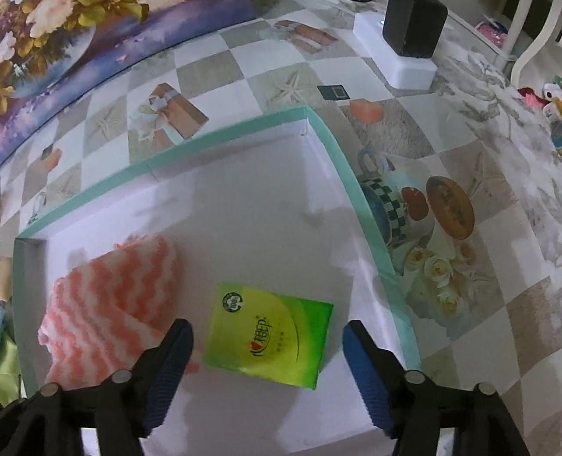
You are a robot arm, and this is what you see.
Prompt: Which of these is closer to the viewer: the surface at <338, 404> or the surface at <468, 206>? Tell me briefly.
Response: The surface at <338, 404>, by the look of it.

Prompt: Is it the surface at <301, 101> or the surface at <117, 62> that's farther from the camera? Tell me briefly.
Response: The surface at <117, 62> is the more distant one.

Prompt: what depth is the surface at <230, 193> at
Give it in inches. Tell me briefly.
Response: Around 7.2 inches.

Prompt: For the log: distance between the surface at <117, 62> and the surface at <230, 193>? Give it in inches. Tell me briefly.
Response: 11.0 inches

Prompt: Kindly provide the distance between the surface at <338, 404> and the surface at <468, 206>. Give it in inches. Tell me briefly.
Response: About 6.7 inches.

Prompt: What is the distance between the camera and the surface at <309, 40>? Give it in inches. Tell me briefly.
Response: It's about 9.5 inches away.

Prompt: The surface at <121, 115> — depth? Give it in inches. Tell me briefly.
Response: Somewhere near 9.0 inches.

